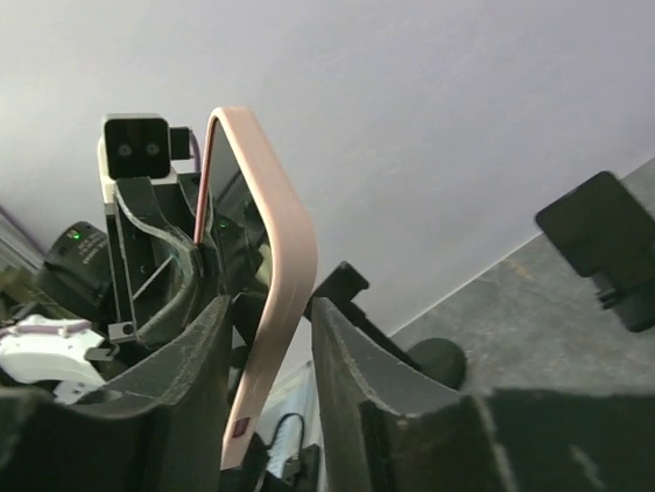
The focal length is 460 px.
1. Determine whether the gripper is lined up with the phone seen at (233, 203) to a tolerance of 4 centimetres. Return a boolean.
True
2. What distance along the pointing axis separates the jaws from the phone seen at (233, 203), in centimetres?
3.6 centimetres.
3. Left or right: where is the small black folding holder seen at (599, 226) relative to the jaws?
Right.
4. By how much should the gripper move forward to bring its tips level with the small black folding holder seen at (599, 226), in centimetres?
16.7 centimetres.
